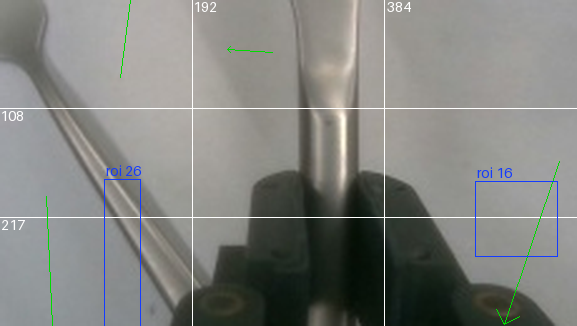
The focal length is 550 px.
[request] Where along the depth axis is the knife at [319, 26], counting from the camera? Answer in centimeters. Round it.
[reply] 9
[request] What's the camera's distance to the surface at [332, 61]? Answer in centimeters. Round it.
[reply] 9
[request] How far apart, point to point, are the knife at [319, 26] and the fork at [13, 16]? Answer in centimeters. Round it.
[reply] 11
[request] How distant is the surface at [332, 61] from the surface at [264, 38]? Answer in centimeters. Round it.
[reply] 7
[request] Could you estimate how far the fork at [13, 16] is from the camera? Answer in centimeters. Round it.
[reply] 16
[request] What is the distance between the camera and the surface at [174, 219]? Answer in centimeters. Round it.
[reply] 15
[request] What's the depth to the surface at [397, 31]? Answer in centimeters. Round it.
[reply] 16
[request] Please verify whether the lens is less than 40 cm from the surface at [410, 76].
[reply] yes
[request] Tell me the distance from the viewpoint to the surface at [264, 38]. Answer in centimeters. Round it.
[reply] 16
